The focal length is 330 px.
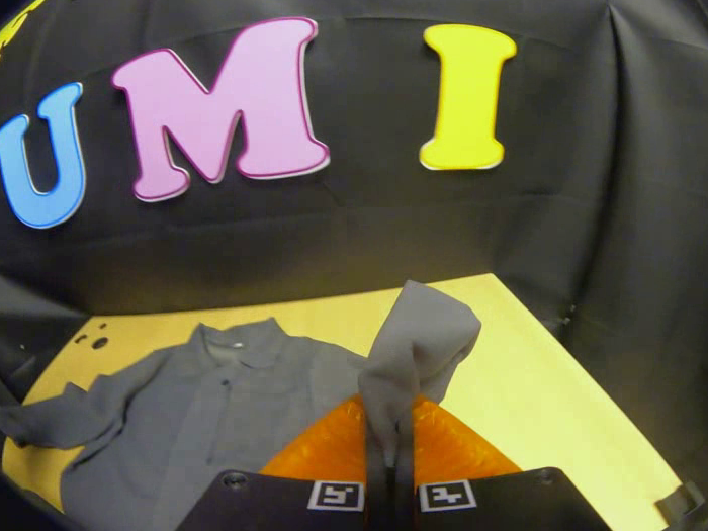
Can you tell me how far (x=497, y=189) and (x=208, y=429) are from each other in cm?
67.9

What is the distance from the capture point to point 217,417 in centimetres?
40.3

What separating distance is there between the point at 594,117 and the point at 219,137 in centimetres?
73.1

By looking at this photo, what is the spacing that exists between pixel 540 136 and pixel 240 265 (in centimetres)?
65.7

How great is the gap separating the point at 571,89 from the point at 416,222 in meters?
0.461

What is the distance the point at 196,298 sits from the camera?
2.176 feet

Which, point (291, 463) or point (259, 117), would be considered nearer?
point (291, 463)

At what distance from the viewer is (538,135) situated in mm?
504

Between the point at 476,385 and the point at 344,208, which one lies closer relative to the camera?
the point at 476,385

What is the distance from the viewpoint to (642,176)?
450 millimetres

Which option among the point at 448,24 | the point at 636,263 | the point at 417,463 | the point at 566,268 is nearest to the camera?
the point at 417,463

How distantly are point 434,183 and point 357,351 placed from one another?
35.7cm

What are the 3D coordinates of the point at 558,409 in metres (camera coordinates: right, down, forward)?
(0.260, 0.216, 0.323)

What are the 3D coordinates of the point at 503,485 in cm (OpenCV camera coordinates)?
(3.8, 6.8, 6.1)

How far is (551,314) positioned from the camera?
2.288 ft

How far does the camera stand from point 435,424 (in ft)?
0.361

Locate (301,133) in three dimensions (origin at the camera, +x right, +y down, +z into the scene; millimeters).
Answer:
(-85, -234, 468)

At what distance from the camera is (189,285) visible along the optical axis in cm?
63.7

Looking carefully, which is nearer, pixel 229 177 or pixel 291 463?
pixel 291 463

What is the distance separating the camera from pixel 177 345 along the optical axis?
58.1 centimetres

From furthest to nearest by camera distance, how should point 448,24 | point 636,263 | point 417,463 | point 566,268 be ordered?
point 566,268 > point 636,263 > point 448,24 > point 417,463

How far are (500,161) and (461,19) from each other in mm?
313

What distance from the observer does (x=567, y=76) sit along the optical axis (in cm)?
43.3
